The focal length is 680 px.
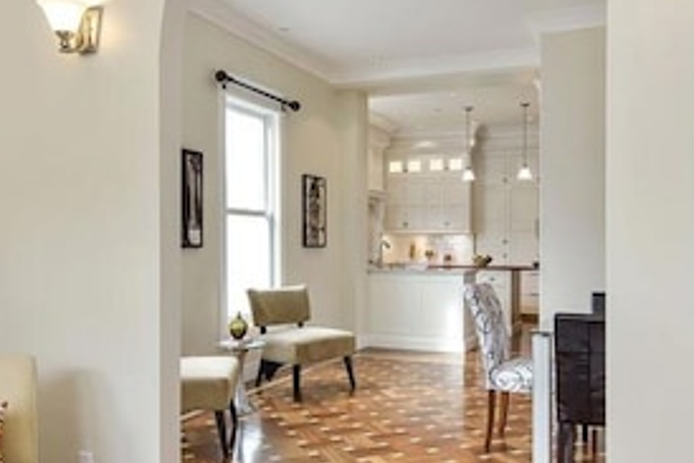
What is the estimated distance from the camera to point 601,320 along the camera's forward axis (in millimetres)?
3172

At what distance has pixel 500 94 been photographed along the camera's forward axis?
27.2 feet

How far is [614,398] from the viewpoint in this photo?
203 cm

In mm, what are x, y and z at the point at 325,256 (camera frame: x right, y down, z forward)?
(-215, 274, 7239)

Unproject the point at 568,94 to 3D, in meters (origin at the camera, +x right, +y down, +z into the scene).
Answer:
(1.77, -1.08, 5.36)

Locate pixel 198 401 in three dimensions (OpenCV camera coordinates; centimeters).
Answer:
(-82, 95, 381)

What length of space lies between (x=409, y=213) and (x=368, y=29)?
5224 mm

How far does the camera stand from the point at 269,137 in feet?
21.3

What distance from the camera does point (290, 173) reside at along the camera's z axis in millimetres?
6609

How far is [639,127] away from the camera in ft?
6.54

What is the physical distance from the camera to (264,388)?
572 cm

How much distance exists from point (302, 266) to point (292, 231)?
41cm

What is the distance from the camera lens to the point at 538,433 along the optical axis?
3607mm

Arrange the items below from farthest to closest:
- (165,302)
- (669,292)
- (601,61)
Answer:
(601,61) > (165,302) > (669,292)

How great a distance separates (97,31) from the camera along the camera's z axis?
2.84m

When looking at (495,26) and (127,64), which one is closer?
(127,64)

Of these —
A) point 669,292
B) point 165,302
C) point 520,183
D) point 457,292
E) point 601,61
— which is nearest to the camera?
point 669,292

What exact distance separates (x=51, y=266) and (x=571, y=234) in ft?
12.7

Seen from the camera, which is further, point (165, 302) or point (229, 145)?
point (229, 145)

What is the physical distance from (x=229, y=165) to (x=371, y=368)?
7.80 feet

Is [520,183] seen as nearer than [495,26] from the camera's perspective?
No

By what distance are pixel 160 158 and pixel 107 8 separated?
68 centimetres

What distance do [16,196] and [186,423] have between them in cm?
222
